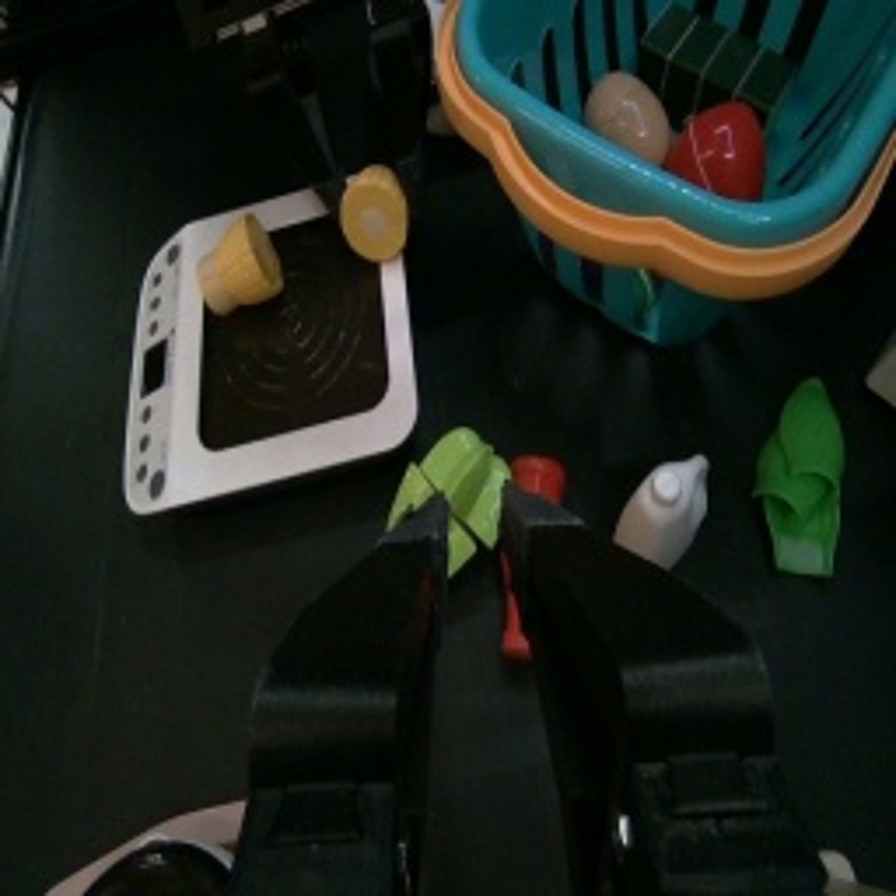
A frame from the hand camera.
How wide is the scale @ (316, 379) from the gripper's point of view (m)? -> 0.179 m
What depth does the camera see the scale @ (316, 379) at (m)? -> 0.311 m
